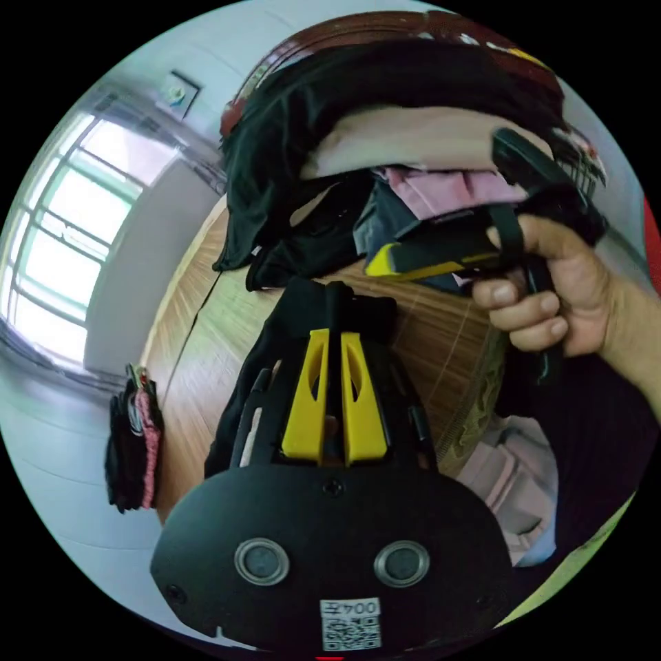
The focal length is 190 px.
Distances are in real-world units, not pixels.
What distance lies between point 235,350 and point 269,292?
0.473ft

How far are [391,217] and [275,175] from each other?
26.1 centimetres

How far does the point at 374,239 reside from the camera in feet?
0.887

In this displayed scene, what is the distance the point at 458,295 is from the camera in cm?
20.4

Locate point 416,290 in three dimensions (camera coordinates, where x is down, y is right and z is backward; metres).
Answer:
(-0.060, 0.108, -0.234)

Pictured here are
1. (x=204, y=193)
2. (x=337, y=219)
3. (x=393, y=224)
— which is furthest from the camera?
(x=204, y=193)

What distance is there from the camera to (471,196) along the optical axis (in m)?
0.179

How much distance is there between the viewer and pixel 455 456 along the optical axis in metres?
0.180

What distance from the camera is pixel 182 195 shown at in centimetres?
117.9

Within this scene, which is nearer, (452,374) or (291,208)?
(452,374)

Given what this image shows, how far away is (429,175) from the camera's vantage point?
20.6cm

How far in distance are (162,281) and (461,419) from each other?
7.115 ft

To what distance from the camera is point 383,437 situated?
0.213 ft

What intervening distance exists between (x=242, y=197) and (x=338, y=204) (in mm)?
252

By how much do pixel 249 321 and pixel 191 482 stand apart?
1.581 ft

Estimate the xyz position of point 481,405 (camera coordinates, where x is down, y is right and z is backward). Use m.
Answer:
(0.078, 0.169, -0.174)

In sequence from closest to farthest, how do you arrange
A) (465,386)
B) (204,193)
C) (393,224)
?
(465,386), (393,224), (204,193)

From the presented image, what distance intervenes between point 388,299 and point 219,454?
1.211ft

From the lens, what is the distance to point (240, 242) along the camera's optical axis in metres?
0.471

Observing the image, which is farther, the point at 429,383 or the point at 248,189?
the point at 248,189

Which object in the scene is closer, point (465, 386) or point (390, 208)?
point (465, 386)

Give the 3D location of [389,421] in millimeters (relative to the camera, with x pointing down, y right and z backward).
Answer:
(33, 22, -70)

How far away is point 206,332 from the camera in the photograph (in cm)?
48.3
